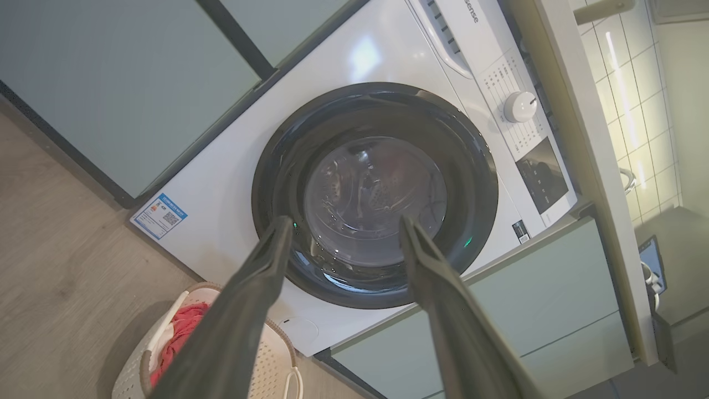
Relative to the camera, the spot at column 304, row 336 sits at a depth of seventy-seven centimetres.
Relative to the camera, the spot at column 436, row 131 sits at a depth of forty-nine centimetres.
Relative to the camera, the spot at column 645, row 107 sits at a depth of sixty-three centimetres.
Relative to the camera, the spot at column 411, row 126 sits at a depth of forty-nine centimetres.
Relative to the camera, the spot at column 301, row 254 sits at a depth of fifty-nine centimetres.
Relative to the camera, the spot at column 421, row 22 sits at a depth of forty-three centimetres.
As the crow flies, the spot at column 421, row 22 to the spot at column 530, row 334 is eighty-nine centimetres.
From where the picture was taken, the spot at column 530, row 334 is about seventy-nine centimetres away.
